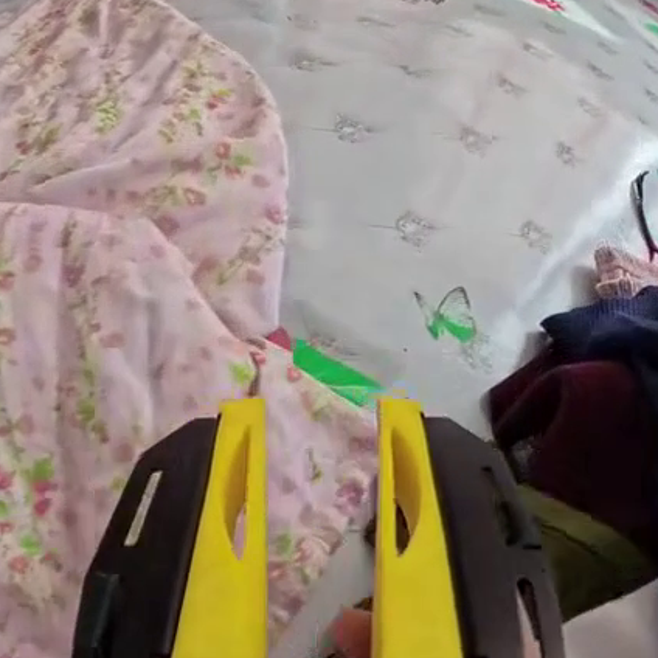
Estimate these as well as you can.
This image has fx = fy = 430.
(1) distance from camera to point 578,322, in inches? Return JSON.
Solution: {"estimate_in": 11.2}
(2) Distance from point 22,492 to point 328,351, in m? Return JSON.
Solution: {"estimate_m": 0.228}
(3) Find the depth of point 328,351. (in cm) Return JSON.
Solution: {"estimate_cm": 29.7}
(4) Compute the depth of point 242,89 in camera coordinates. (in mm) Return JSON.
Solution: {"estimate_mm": 412}
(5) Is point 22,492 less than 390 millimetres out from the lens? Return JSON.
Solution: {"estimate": true}
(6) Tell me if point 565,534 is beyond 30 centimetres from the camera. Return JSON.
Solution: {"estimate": false}
